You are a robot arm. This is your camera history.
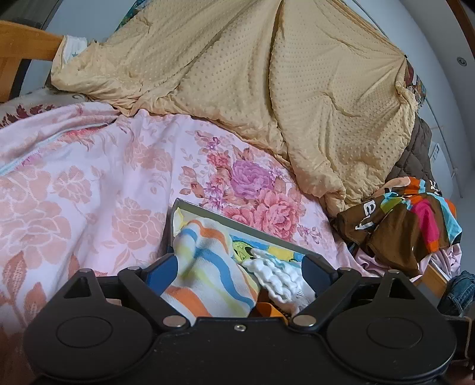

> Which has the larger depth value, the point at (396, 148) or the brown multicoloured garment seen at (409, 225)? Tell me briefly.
Farther: the point at (396, 148)
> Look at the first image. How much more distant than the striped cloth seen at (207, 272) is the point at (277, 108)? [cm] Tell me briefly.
By about 52.1 cm.
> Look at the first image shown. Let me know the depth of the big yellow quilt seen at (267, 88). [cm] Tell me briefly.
About 70.4 cm from the camera.
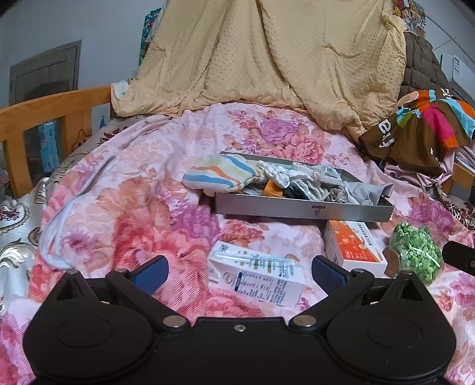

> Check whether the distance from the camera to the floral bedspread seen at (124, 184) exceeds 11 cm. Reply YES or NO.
YES
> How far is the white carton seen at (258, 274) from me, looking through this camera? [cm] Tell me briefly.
Maybe 22.8 cm.
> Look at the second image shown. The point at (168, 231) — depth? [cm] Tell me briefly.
Depth: 26.9 cm.
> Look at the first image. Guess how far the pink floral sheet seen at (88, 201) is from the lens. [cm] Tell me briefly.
Approximately 13.9 cm.
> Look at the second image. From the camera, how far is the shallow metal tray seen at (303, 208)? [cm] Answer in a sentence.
I'd say 35.1 cm.
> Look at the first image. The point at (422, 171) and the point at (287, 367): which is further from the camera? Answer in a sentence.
My answer is the point at (422, 171).
